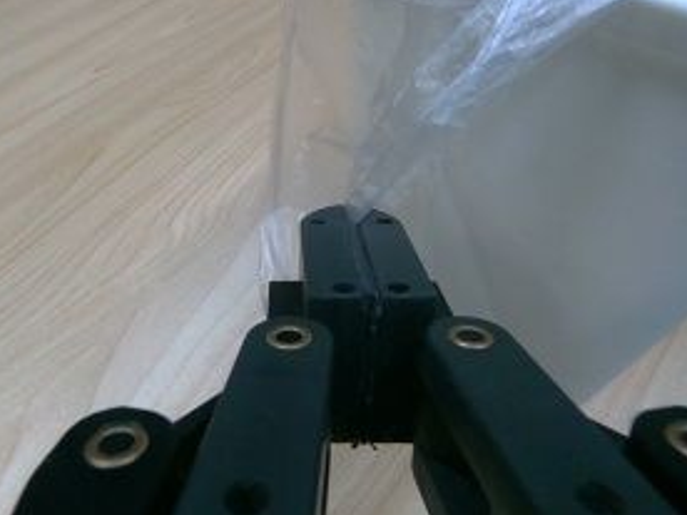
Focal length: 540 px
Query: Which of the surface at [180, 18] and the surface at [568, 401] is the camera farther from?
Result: the surface at [180, 18]
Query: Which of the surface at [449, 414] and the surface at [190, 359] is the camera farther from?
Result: the surface at [190, 359]
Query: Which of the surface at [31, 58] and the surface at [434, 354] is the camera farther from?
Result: the surface at [31, 58]
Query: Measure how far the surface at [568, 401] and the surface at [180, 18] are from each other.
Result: about 37.4 centimetres
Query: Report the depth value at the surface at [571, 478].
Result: about 5.4 centimetres
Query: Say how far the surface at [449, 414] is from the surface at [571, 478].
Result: about 1.8 centimetres
